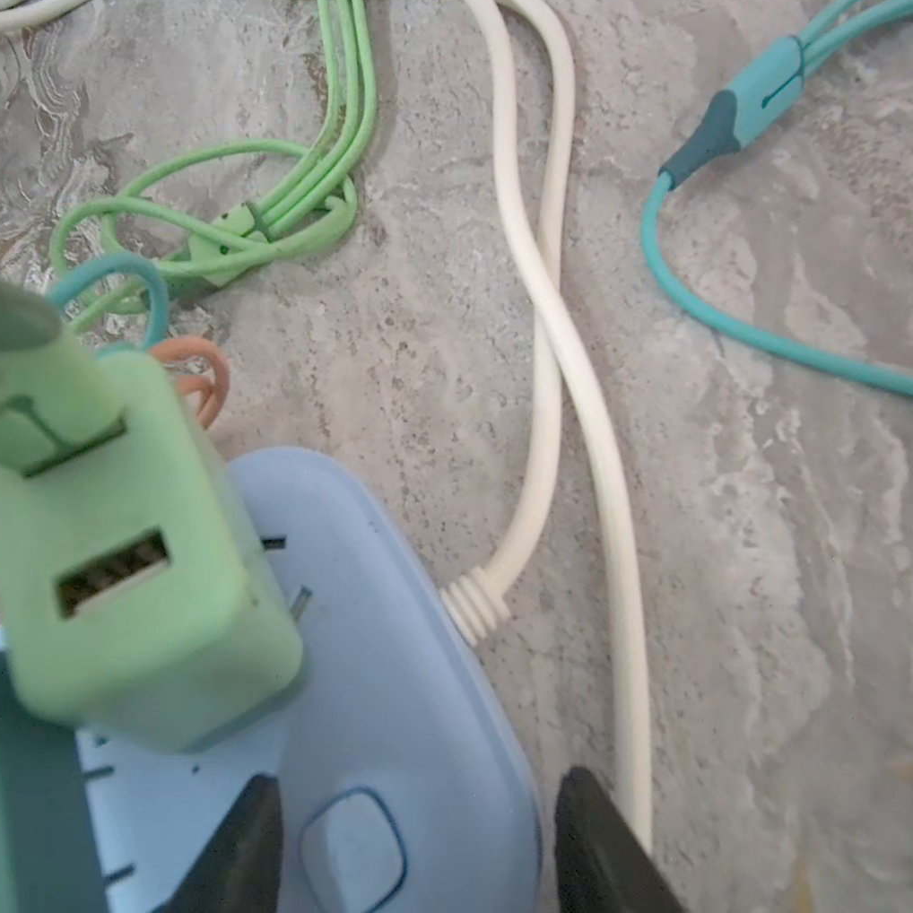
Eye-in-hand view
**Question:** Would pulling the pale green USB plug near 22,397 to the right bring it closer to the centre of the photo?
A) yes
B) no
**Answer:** A)

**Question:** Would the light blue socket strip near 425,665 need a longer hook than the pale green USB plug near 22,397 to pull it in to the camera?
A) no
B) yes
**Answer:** B)

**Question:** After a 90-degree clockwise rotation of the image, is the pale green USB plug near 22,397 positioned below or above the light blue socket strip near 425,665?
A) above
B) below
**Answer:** A)

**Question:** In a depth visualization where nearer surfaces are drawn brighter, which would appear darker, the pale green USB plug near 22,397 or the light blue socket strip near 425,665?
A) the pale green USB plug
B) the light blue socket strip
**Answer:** B)

